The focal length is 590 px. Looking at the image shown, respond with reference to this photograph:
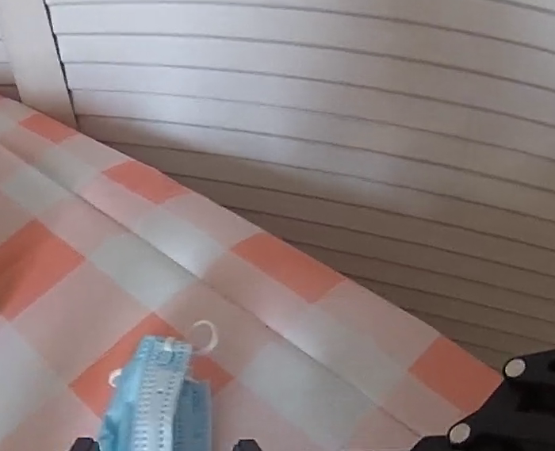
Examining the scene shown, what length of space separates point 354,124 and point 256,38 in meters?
0.09

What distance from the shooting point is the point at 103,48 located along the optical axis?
414 millimetres

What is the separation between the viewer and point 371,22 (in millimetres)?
350

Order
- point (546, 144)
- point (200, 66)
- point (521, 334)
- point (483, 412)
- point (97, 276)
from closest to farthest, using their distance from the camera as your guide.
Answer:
point (483, 412) → point (97, 276) → point (546, 144) → point (200, 66) → point (521, 334)

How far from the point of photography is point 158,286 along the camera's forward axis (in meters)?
0.30

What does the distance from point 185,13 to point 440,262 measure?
10.48 inches

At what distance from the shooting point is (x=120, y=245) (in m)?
0.32

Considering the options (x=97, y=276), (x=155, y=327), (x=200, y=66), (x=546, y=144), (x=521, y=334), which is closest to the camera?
(x=155, y=327)

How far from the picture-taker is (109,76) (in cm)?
43.1

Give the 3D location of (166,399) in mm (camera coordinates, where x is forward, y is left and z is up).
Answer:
(189, 36, -58)

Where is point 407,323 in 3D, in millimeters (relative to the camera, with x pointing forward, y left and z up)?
(284, -65, -46)

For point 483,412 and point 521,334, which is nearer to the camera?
point 483,412

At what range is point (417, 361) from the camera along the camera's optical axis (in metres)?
0.27

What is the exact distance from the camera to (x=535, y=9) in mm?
308

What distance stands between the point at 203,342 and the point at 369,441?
0.09m

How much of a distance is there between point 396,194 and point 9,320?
0.28m

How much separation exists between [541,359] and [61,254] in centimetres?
25.4

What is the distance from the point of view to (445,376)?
26.0 centimetres

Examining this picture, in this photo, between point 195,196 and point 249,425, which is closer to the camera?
point 249,425

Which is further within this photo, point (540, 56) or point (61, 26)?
point (61, 26)

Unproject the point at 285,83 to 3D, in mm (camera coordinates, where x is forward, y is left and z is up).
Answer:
(397, -8, 97)

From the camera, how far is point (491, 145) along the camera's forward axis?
37.9cm

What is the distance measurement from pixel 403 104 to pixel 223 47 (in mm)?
125
